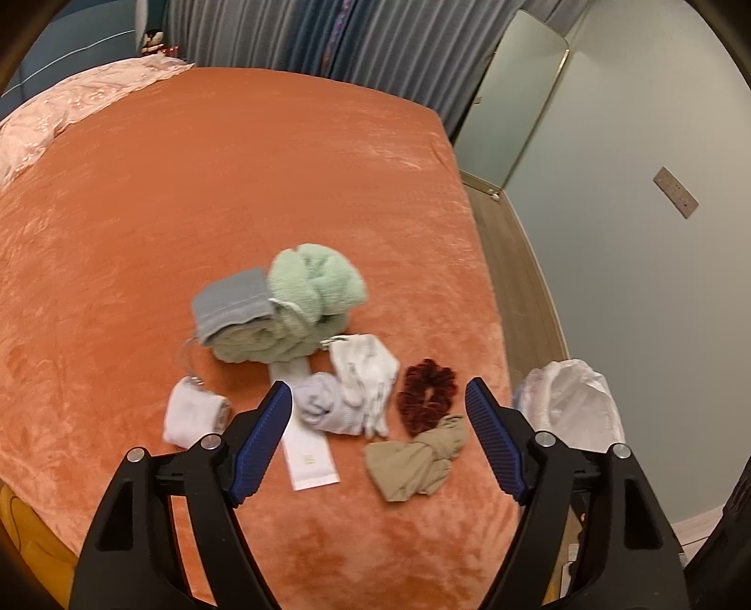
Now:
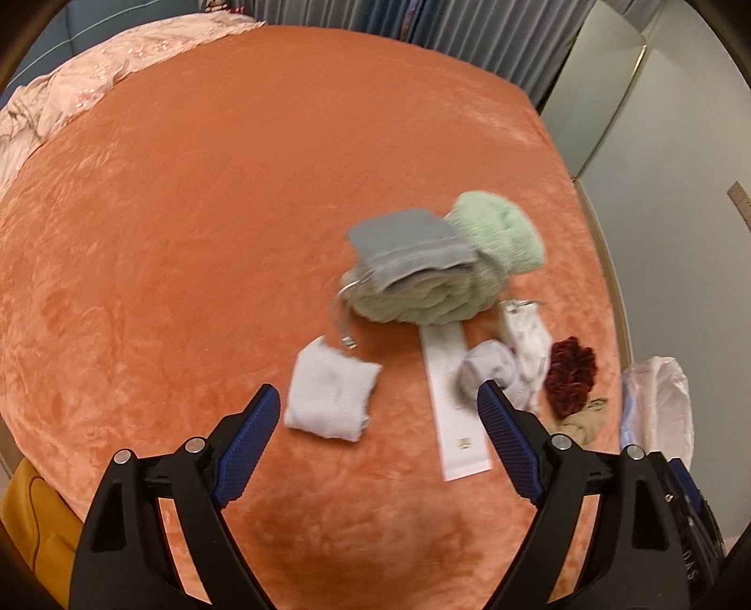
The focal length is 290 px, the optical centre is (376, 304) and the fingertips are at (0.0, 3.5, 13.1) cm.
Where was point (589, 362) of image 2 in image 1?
[446, 381]
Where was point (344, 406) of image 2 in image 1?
[198, 428]
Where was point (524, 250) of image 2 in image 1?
[338, 293]
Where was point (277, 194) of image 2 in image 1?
[169, 260]
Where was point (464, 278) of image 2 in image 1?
[274, 325]
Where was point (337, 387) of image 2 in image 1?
[193, 414]
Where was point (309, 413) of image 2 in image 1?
[177, 433]
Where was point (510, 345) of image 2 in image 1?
[337, 375]
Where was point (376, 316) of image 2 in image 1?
[228, 358]
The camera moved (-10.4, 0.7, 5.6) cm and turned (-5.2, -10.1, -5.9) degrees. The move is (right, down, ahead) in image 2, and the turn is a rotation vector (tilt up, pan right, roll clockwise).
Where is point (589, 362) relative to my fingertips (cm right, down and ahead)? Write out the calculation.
In image 1: (446, 381)
Lens distortion: too large to triangulate
Depth ≈ 24.3 cm
Right of the camera ≈ 22.7 cm
Down from the camera ≈ 6.1 cm
Offset = (right, down, depth) − fingertips = (22.7, 6.1, 24.3) − (0.0, 3.5, 13.1) = (22.7, 2.6, 11.2) cm
Is that point where the fingertips would close? no
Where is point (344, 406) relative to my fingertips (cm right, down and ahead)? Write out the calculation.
In image 1: (198, 428)
Lens distortion: too large to triangulate
Depth ≈ 17.5 cm
Right of the camera ≈ -2.0 cm
Down from the camera ≈ 6.5 cm
Offset = (right, down, depth) − fingertips = (-2.0, 6.5, 17.5) − (0.0, 3.5, 13.1) = (-2.0, 3.0, 4.4) cm
Is that point where the fingertips would close? no
